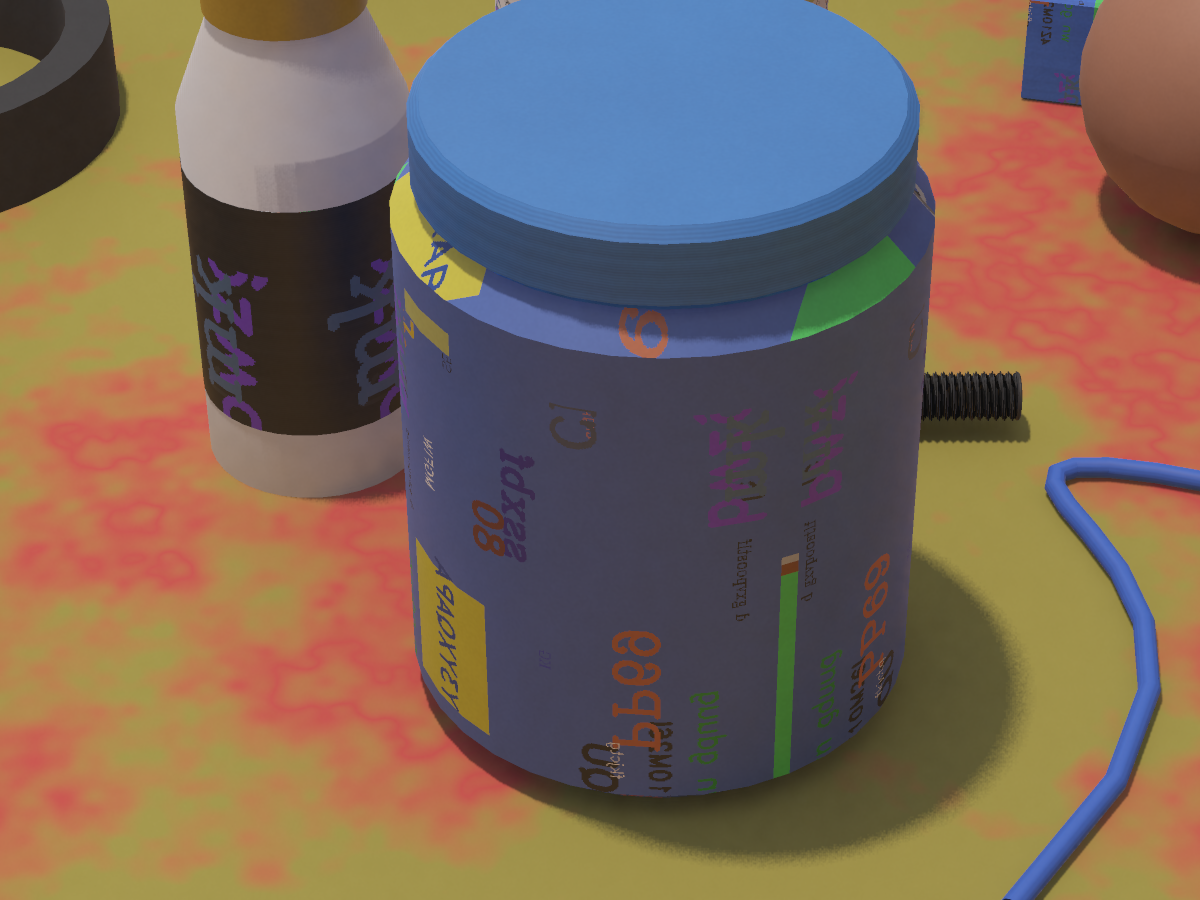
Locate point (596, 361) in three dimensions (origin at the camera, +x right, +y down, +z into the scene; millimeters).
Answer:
(-1, -13, 446)

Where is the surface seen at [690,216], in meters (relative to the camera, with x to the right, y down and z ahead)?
(0.013, -0.034, 0.438)

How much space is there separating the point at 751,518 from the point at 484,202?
6.6cm

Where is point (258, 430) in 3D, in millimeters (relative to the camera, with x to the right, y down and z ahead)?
(-65, -4, 567)

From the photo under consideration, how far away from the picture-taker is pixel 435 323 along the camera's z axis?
1.518 feet

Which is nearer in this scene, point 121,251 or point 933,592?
point 933,592

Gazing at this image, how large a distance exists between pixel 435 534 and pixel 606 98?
79 millimetres

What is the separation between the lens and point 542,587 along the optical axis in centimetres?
47.7

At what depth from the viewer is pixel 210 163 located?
1.753 feet

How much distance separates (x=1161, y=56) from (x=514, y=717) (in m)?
0.21

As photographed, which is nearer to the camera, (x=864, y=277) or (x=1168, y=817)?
(x=864, y=277)

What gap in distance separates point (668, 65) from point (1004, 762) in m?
0.14

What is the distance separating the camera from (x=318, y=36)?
524 mm

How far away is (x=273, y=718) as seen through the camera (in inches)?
20.61

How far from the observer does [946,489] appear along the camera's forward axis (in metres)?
0.57

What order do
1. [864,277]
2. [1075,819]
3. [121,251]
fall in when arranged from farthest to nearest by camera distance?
[121,251], [1075,819], [864,277]

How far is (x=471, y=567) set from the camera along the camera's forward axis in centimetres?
48.6

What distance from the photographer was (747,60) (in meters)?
0.47

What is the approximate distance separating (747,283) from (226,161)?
0.421 feet

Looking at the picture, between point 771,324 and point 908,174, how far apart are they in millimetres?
34

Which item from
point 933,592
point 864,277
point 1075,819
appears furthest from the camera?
point 933,592

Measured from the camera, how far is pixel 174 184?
666 millimetres

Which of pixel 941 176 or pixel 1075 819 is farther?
pixel 941 176
